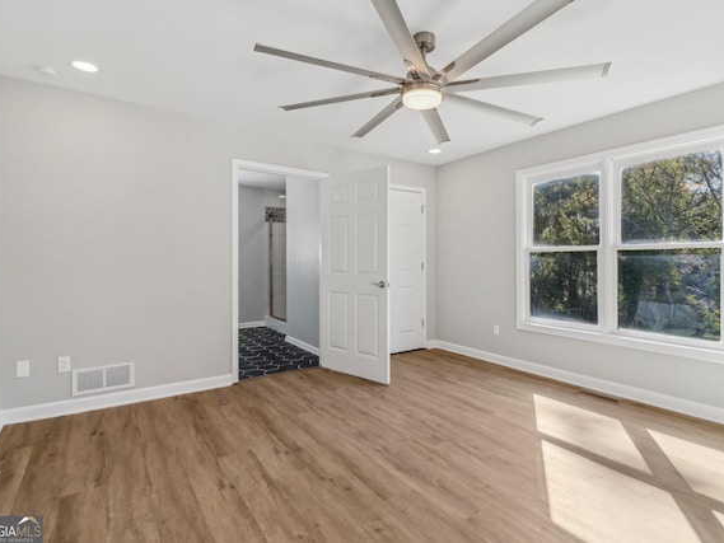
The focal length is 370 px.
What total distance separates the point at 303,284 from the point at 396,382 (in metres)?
2.08

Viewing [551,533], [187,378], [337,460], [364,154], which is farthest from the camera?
[364,154]

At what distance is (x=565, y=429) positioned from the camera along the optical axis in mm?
2733

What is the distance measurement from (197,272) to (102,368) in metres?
1.09

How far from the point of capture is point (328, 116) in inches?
140

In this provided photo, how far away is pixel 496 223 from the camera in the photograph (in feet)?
14.9

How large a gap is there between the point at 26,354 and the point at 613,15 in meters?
4.59

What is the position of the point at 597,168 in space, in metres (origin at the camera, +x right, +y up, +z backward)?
(2.33, 1.02, -3.64)

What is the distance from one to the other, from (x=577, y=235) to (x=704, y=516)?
2.66 m

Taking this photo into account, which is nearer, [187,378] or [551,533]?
[551,533]

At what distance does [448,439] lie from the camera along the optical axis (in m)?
2.59

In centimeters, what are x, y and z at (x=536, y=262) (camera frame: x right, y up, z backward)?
(200, 10, -423)

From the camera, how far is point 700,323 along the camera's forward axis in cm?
301

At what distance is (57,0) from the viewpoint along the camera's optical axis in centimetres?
202

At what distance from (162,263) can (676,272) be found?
4536 mm

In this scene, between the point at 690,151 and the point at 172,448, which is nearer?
the point at 172,448

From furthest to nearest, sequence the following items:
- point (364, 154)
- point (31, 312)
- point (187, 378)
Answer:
point (364, 154)
point (187, 378)
point (31, 312)

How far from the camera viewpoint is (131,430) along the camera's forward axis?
274cm

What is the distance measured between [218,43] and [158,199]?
1.59m

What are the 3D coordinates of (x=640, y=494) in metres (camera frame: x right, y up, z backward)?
(1.49, -1.19, -1.97)

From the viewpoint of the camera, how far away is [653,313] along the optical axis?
3.30m

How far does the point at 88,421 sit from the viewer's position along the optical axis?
290 centimetres
